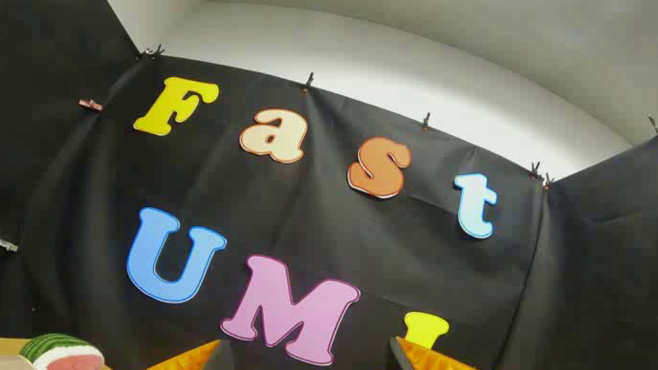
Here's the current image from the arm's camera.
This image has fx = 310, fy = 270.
Q1. What's the camera's distance to the surface at (389, 328)?
A1. About 0.794 m.

Q2. Give the depth of the surface at (229, 156) relative to the camera.
A2. About 1.047 m.

Q3. What distance separates the surface at (456, 26) from the camera?
A3. About 1.660 m.

Q4. If I'm looking through this camera, how far away is the surface at (204, 24)?
A4. About 1.852 m.

Q5. Checking: how far is the surface at (139, 275) from my camera right now?
A5. About 0.812 m.

Q6. Between the surface at (522, 39) and the surface at (490, 219), which is further from where the shot was taken?
A6. The surface at (522, 39).

Q7. What distance separates the surface at (456, 26) from the surface at (389, 328)?
A7. About 1.990 m.

